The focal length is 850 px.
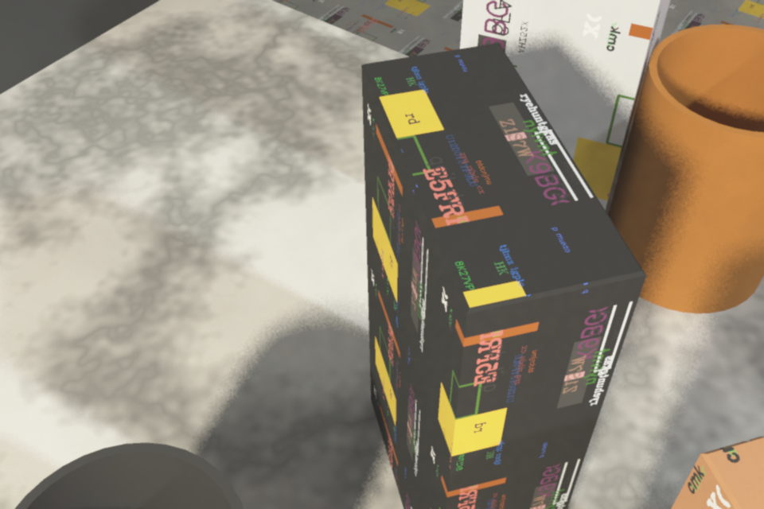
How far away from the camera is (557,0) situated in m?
0.31

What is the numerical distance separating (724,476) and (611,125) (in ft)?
0.65

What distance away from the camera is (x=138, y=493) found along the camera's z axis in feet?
0.85

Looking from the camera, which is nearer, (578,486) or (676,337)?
(578,486)

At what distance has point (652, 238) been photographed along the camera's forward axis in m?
0.36

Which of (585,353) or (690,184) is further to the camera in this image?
(690,184)

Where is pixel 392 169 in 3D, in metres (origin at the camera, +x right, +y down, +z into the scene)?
(0.003, -0.022, 0.216)

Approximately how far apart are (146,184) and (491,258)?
0.30 metres

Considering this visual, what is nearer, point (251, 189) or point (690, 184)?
point (690, 184)

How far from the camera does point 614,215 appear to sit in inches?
15.22

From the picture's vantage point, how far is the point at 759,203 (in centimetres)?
33.1

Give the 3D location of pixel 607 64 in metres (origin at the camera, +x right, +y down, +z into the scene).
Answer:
(0.086, -0.073, 0.323)

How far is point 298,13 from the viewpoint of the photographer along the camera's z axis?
554 mm

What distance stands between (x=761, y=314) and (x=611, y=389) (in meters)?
0.08

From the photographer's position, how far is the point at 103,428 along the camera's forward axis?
34.3 centimetres

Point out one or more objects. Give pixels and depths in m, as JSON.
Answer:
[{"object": "box", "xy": [484, 285], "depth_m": 0.175}]

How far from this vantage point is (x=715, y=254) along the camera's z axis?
353 millimetres

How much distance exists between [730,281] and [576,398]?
0.19m
